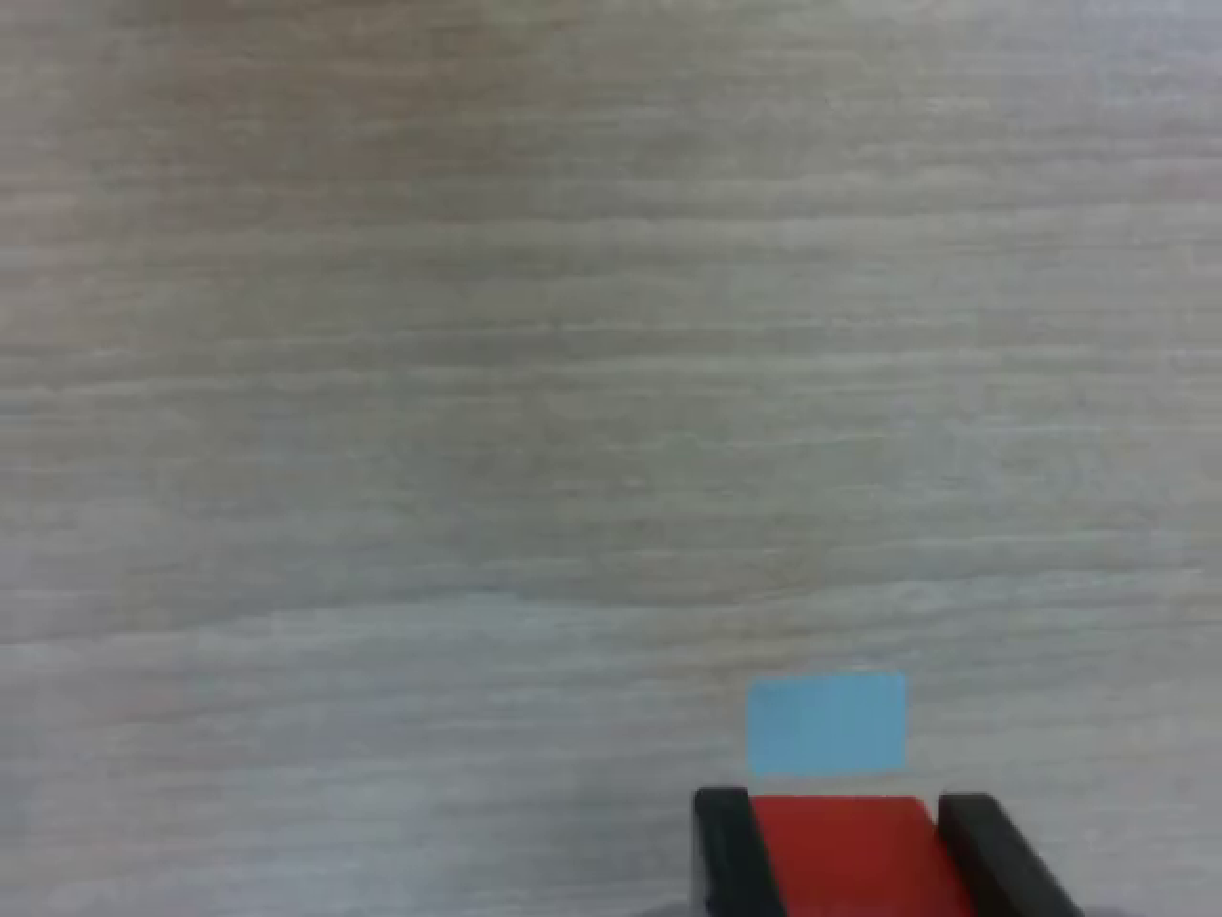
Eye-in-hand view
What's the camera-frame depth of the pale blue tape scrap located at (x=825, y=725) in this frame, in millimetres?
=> Its depth is about 202 mm.
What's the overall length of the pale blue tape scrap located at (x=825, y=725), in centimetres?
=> It's about 2.8 cm long.
